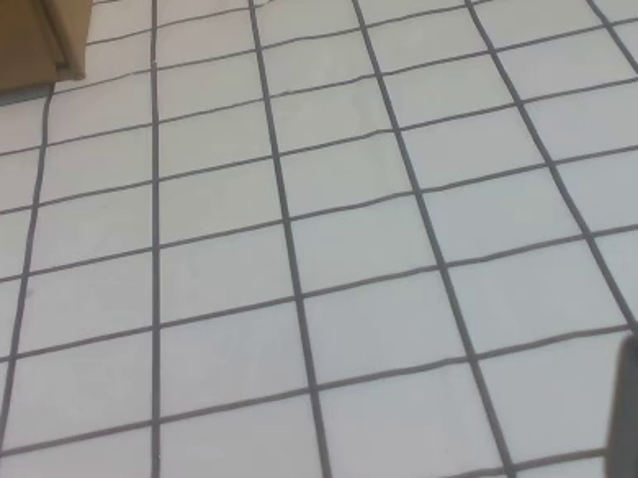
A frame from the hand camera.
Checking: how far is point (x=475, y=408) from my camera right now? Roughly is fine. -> 28 cm.
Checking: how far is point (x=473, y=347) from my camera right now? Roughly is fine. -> 29 cm.
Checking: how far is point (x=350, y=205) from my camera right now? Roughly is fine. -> 35 cm.
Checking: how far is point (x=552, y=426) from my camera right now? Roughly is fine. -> 27 cm.
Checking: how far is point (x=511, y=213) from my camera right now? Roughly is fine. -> 33 cm.
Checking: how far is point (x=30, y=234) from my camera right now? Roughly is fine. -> 37 cm.
